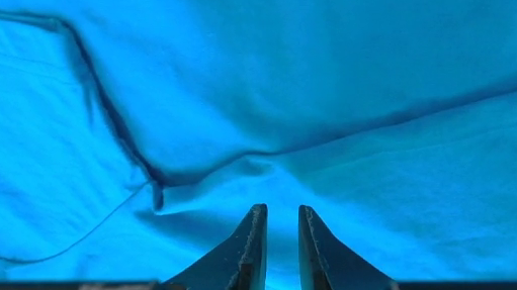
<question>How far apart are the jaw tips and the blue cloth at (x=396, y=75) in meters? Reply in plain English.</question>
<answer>approx 0.064 m</answer>
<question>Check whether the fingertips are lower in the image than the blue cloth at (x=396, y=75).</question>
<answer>yes</answer>
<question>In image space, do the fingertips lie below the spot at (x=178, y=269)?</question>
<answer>no</answer>
